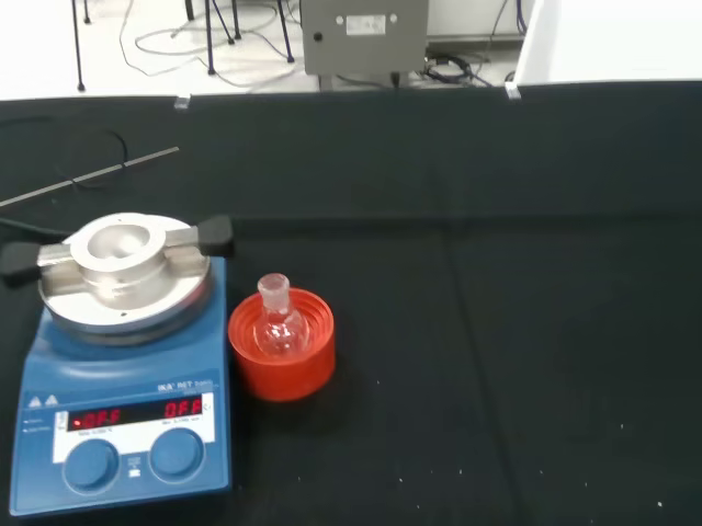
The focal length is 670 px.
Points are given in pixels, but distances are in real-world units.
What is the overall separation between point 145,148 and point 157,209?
0.144 m

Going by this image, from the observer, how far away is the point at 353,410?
584mm

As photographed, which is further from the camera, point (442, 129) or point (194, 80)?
point (194, 80)

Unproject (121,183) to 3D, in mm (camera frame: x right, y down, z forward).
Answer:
(-290, -101, 840)

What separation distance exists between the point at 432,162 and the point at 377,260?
20.9 centimetres

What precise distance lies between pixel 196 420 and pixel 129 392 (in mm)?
59

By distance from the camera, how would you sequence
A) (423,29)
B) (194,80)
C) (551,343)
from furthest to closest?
(194,80) > (423,29) > (551,343)

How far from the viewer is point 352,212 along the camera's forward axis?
797mm

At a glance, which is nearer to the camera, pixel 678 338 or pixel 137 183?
pixel 678 338

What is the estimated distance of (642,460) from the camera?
0.549m

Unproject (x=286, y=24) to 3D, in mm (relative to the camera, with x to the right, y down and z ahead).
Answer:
(-286, -1028, 2884)

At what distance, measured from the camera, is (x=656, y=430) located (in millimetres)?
572

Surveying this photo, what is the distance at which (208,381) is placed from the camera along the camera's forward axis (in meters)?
0.539

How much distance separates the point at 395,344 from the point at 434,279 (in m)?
0.102

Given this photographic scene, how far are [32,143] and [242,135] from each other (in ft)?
0.917

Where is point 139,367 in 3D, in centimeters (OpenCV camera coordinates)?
(-17.3, 8.4, 54.4)

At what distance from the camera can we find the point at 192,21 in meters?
2.934

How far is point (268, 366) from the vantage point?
1.847ft

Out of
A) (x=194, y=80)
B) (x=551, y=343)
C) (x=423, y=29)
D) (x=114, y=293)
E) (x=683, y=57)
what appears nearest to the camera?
(x=114, y=293)

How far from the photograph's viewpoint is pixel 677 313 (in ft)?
2.212

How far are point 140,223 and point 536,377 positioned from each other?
1.248ft

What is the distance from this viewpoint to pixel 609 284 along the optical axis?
0.705 m

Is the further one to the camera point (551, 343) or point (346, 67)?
point (346, 67)
